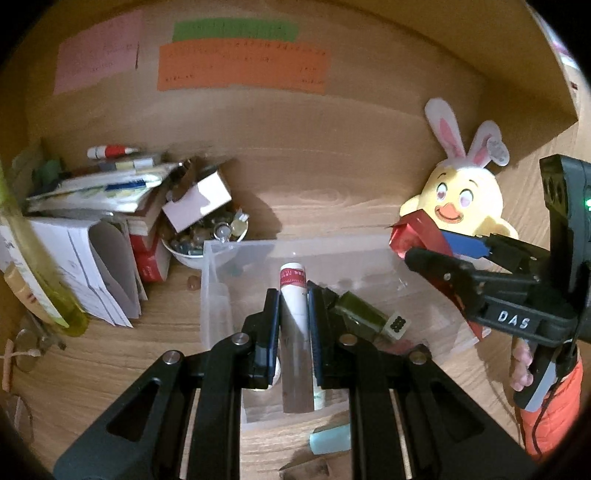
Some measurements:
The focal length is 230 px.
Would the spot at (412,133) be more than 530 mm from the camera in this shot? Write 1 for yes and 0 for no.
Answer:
0
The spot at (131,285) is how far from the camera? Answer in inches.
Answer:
It's roughly 8 in from the lens.
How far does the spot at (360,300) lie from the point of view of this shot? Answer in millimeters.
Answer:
I'd say 216 mm.
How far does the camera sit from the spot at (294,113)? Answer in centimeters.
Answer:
The camera is 26 cm from the spot at (294,113).
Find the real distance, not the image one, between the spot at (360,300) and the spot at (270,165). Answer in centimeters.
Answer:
20 cm
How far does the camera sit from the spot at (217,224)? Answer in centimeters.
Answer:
I'd estimate 25 cm.
